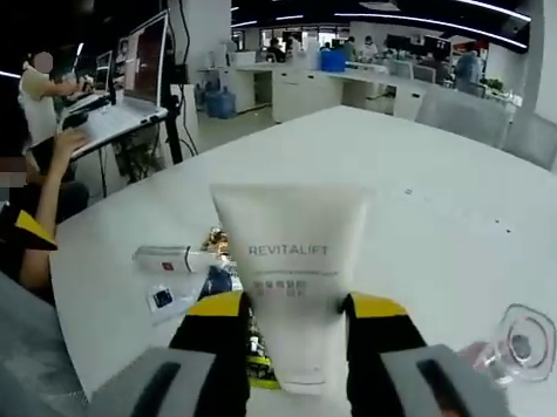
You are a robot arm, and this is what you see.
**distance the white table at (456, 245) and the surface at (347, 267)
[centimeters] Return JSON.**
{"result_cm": 33}

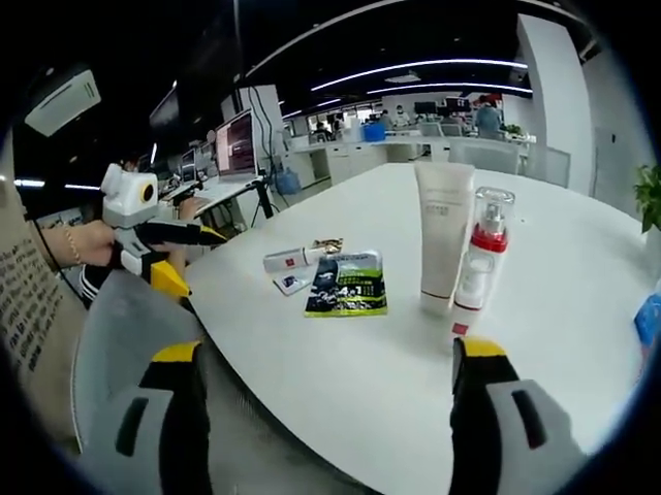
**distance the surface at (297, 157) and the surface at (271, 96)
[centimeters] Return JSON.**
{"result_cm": 202}

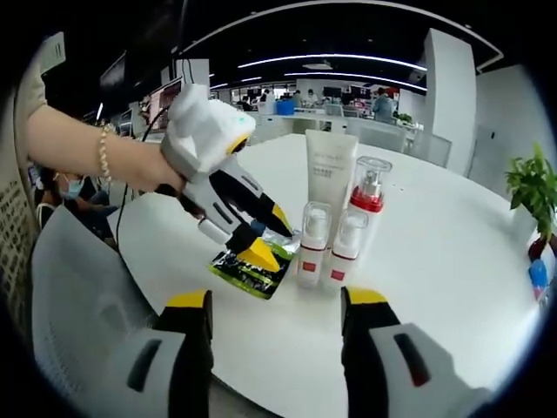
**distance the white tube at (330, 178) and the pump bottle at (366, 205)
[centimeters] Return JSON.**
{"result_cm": 5}

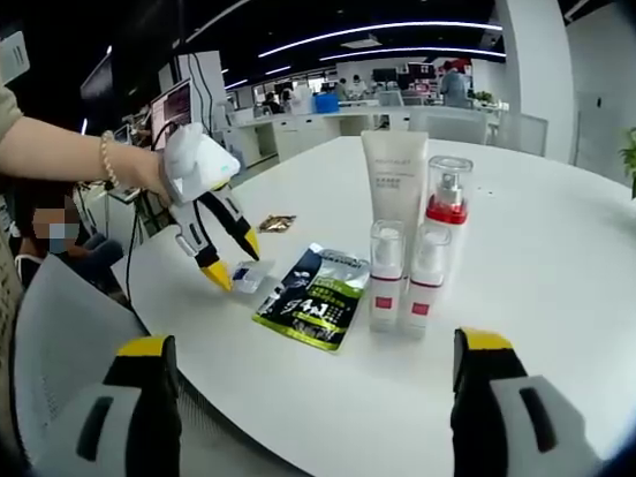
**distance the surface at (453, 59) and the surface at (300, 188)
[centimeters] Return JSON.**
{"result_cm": 577}

